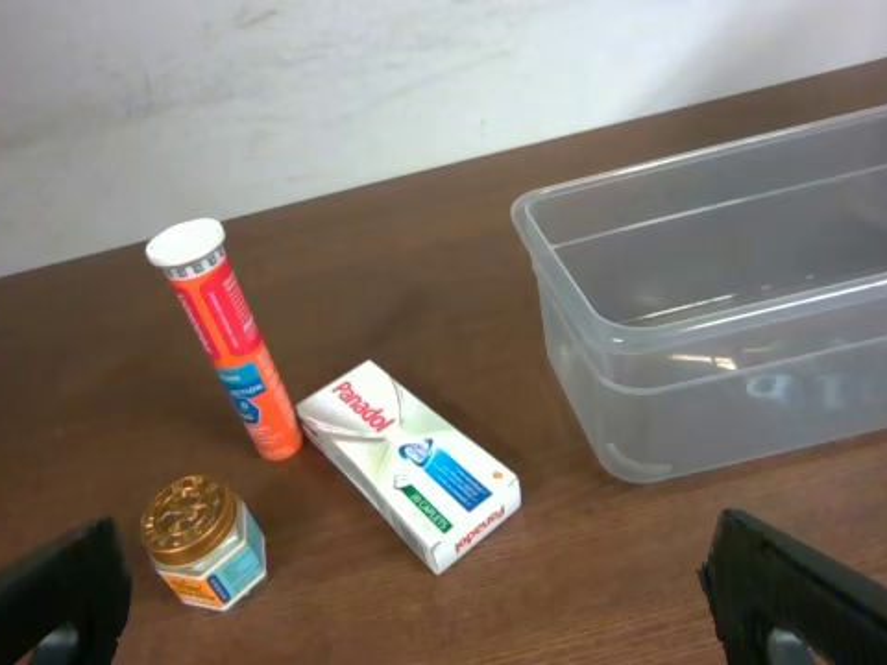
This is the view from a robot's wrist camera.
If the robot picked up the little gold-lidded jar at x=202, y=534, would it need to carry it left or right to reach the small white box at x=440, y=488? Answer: right
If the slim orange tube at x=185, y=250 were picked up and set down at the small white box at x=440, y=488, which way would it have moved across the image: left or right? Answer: right
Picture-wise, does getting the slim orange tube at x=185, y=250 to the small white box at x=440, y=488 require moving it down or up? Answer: down
